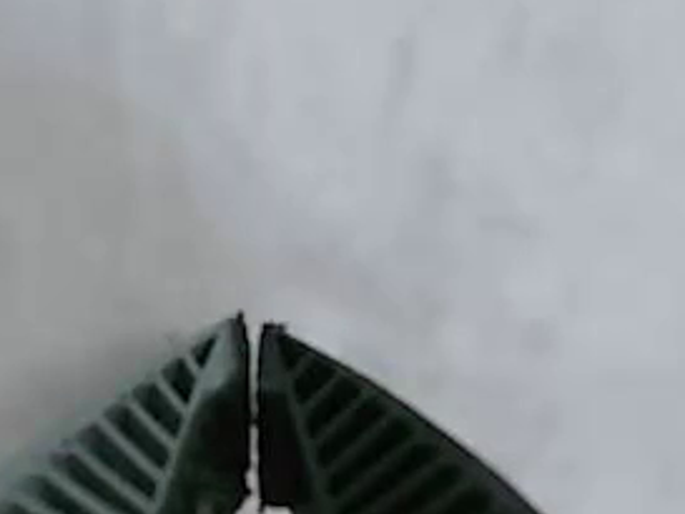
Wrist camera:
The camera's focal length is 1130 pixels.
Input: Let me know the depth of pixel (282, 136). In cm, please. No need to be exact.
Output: 12 centimeters
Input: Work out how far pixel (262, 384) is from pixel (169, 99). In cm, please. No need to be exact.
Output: 3 centimeters
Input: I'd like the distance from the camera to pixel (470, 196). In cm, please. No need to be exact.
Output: 12 centimeters
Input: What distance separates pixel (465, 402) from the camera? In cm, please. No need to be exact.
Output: 13 centimeters
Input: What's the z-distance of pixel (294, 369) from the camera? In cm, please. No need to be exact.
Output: 12 centimeters
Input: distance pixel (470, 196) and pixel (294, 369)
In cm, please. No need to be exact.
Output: 3 centimeters
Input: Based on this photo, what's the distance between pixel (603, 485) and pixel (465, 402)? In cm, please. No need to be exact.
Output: 2 centimeters
